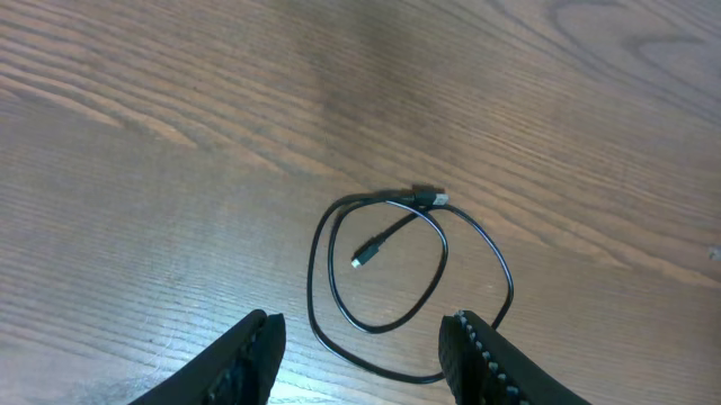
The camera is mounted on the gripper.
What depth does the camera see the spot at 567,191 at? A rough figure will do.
378 mm.
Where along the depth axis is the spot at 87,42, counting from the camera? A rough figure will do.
294 mm.
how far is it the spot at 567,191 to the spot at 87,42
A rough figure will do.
459 mm.
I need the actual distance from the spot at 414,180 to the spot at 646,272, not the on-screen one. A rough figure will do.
280 mm.
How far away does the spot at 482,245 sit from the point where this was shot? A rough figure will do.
355 mm.
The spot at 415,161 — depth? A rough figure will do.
345 mm.
